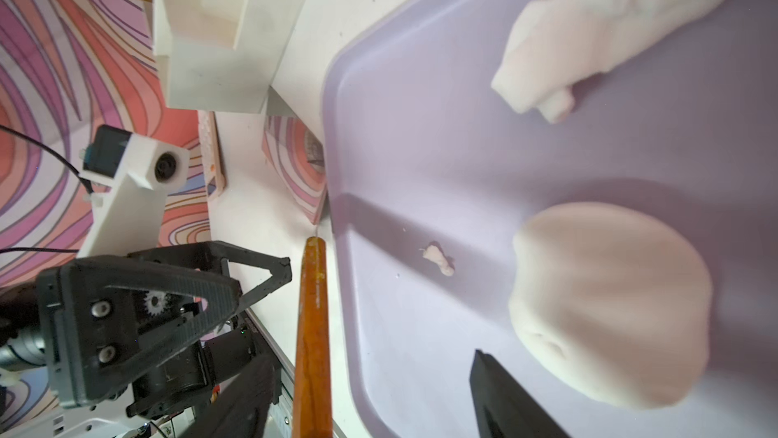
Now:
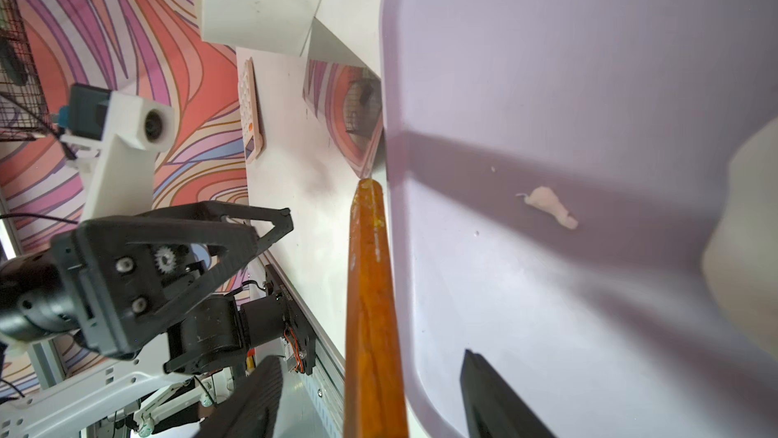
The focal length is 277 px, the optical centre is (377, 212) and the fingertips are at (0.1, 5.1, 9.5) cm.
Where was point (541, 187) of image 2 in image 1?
[432, 245]
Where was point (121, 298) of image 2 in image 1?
[89, 344]
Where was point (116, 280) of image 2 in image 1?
[88, 325]
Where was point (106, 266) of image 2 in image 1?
[81, 309]
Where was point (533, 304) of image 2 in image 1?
[432, 328]
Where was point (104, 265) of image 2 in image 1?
[79, 308]
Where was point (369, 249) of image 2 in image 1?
[312, 298]
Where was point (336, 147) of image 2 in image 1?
[291, 195]
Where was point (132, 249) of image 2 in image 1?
[113, 292]
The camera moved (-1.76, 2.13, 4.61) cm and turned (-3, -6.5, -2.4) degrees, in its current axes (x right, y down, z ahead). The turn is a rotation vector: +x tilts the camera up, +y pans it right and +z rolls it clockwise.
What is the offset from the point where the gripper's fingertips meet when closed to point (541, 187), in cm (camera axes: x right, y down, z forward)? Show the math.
Match in image 1: (432, 245)
Lens distortion: small
Without the rotation = (432, 245) rotated by (3, 6.5, 2.4) degrees = (464, 234)
Disparity in x = 464 - 541 = -77 px
Pixels from centre = 464 - 377 = 87 px
Depth = (focal length × move right - pixels from centre × move ahead) / disparity = (277 × (-1.76) - 87 × 4.61) / (-77) = (-487.52 - 401.07) / (-77) = -888.59 / (-77) = 11.5 cm
Right of the camera = (x - centre x) × depth / focal length = (541 - 377) × 11.5 / 277 = 6.8 cm
Down from the camera = (y - centre y) × depth / focal length = (187 - 212) × 11.5 / 277 = -1.0 cm
Offset = (right, down, depth) - fingertips = (6.8, -1.0, 11.5) - (0.1, 5.1, 9.5) = (6.7, -6.1, 2.0) cm
If I closed now, would that point be between the fingertips? no
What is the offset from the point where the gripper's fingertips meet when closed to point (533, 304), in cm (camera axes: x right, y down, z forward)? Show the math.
Match in image 1: (432, 328)
Lens distortion: small
Without the rotation = (432, 328) rotated by (3, 6.5, 2.4) degrees = (459, 317)
Disparity in x = 459 - 533 = -74 px
Pixels from centre = 459 - 377 = 82 px
Depth = (focal length × move right - pixels from centre × move ahead) / disparity = (277 × (-1.76) - 82 × 4.61) / (-74) = (-487.52 - 378.02) / (-74) = -865.54 / (-74) = 11.7 cm
Right of the camera ≈ 6.6 cm
Down from the camera ≈ 3.6 cm
Offset = (right, down, depth) - fingertips = (6.6, 3.6, 11.7) - (0.1, 5.1, 9.5) = (6.5, -1.5, 2.2) cm
If I closed now, would that point be between the fingertips? no
